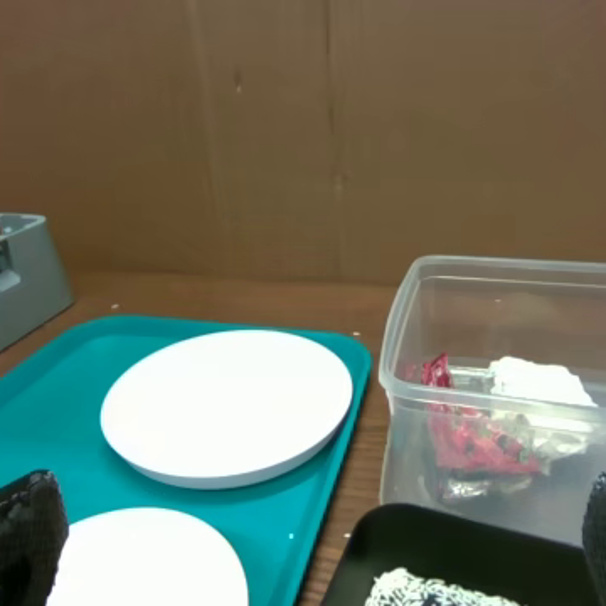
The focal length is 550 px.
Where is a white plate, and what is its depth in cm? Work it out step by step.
Position in the image: (224, 404)
Opposite edges: (101, 409), (347, 409)
Size in pixels = 347 - 101 = 246 px
True size: about 17.9 cm
Distance from the camera = focal length * true size / size in pixels = 550 * 17.9 / 246 = 40.0 cm
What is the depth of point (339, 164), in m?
0.589
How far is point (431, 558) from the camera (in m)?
0.279
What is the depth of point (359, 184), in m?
0.592
